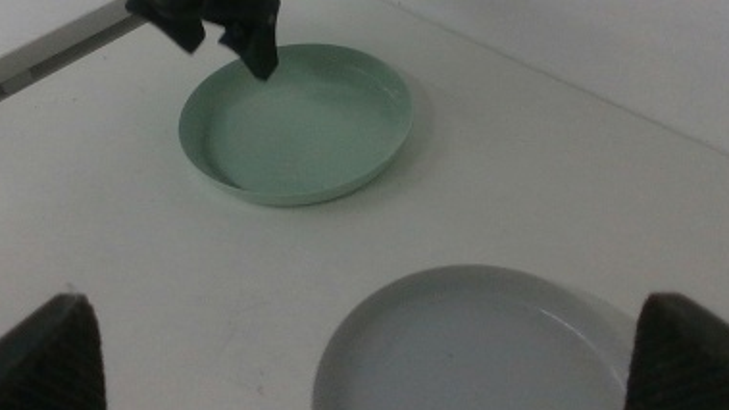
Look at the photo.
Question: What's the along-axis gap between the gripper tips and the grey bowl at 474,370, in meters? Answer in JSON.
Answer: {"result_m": 0.332}

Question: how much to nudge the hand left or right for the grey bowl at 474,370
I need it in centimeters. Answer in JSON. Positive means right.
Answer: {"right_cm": 8.2}

